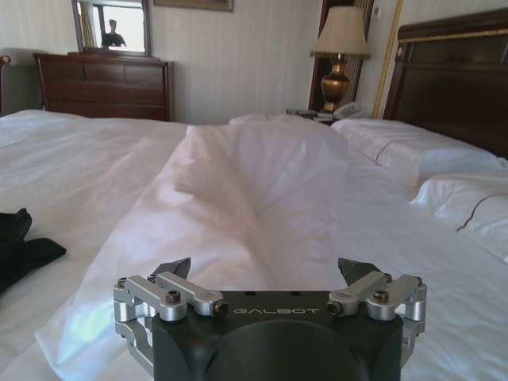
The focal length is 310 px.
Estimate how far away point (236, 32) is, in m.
3.224
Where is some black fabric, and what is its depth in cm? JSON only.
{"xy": [21, 257], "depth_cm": 50.8}
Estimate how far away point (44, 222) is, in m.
0.632
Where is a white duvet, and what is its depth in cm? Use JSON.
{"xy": [263, 202], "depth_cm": 52.8}
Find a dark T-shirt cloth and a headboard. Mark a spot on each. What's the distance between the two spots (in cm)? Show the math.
Dark T-shirt cloth: at (109, 40), depth ~ 309.0 cm
Headboard: at (87, 85), depth ~ 282.7 cm
Offset across the image ~ 55.4 cm
Depth offset = 309.0 - 282.7 = 26.3 cm
Distance = sqrt(offset across the image**2 + depth offset**2) = sqrt(55.4**2 + 26.3**2) = 61.3 cm
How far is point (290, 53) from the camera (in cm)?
336.7
